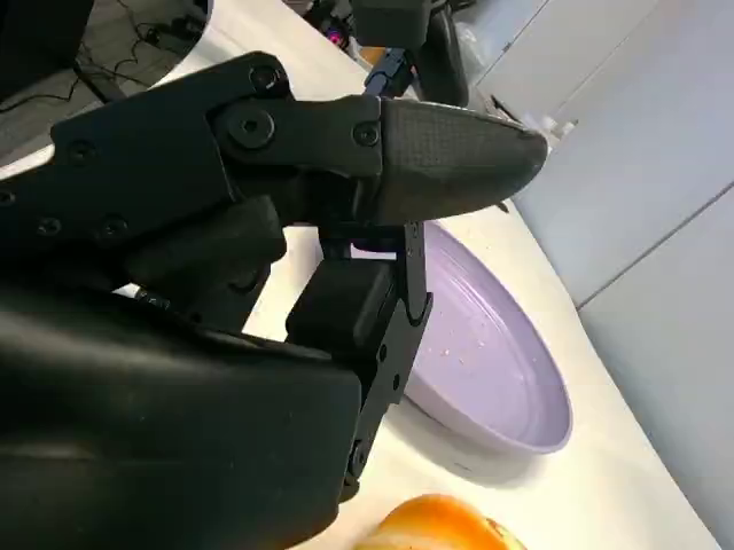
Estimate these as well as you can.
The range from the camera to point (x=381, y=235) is 114 millimeters.
